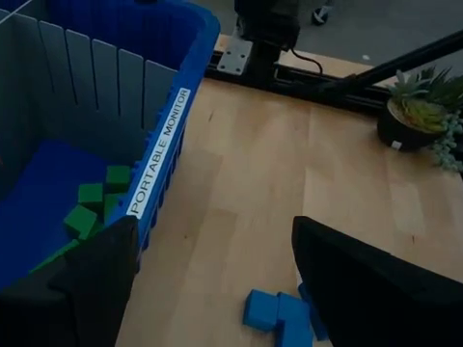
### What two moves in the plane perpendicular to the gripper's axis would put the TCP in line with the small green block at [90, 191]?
Left 0.138 meters / down 0.097 meters.

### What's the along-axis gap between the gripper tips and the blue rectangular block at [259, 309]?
0.161 meters.

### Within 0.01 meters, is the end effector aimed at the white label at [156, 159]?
No.

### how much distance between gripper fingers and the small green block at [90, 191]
0.317 meters.

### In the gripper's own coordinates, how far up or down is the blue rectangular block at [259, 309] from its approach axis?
Down 0.186 meters.

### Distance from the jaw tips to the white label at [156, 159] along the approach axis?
0.112 meters.

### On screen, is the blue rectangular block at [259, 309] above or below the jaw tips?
Below.

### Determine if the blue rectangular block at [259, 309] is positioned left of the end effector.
No.

